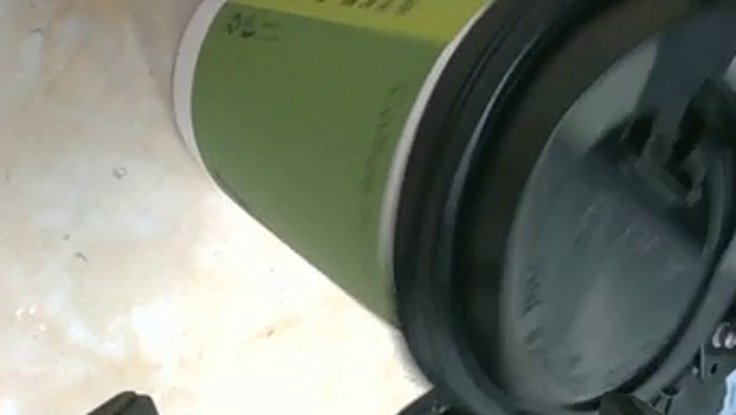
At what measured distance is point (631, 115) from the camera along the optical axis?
14.3 centimetres

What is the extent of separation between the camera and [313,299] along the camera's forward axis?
0.28 metres

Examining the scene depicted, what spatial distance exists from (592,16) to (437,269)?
4.5 centimetres

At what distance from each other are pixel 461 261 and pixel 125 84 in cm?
11.2

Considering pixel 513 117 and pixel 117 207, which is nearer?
pixel 513 117

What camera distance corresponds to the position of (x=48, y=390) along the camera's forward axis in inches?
9.26

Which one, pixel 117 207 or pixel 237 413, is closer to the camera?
pixel 117 207

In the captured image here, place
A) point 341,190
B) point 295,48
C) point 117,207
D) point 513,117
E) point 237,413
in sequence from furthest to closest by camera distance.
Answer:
point 237,413
point 117,207
point 295,48
point 341,190
point 513,117

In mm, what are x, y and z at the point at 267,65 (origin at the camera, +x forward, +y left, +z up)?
(192, 20, 28)

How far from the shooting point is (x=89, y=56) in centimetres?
21.4

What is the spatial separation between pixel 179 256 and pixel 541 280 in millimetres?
128

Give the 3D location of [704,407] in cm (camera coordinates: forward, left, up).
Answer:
(46.9, -17.3, -10.3)

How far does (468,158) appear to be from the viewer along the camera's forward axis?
0.457 ft

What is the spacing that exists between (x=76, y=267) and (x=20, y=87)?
4.7 cm

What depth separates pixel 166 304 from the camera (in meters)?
0.25

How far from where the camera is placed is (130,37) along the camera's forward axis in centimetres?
21.9

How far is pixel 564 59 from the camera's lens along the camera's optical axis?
140mm

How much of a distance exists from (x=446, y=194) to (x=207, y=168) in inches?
4.11

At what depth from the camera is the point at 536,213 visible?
0.14 m

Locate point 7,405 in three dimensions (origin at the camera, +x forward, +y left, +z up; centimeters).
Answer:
(22.9, 9.0, -5.0)

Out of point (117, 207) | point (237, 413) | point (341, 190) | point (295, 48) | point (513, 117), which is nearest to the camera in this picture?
point (513, 117)

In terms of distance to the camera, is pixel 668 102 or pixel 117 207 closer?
pixel 668 102

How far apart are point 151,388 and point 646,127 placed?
0.535 ft
